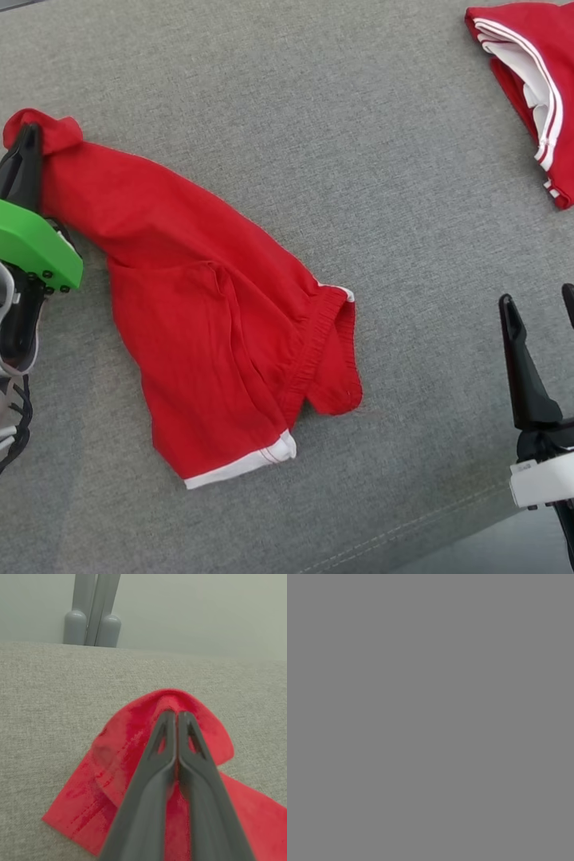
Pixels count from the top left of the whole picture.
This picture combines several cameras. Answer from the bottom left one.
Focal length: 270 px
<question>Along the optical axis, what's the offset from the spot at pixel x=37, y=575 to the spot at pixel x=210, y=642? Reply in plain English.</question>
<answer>Relative to the spot at pixel x=37, y=575, the spot at pixel x=210, y=642 is further back by 21.0 cm.</answer>
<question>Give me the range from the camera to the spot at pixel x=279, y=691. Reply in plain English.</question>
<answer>In this image, the depth of the spot at pixel x=279, y=691 is roughly 29.8 cm.</answer>
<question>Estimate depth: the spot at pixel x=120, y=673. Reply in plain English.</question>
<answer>Seen from the camera, the spot at pixel x=120, y=673 lies at a depth of 23.7 cm.</answer>
